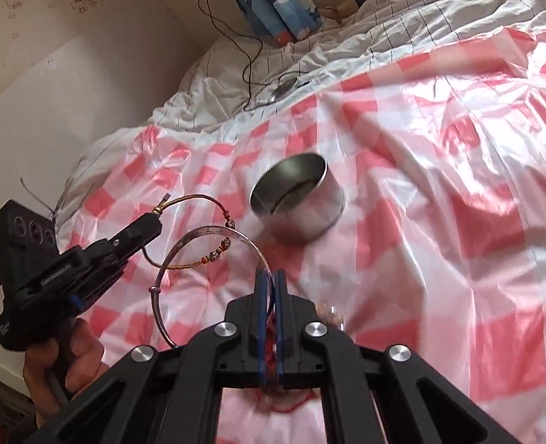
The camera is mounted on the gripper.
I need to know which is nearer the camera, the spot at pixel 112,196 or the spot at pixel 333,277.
the spot at pixel 333,277
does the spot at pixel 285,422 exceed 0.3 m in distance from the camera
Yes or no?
no
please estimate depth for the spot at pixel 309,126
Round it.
about 0.42 m
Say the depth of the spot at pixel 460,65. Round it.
about 0.26 m
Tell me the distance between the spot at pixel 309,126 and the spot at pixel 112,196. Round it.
about 0.40 m
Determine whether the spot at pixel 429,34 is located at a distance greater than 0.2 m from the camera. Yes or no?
yes
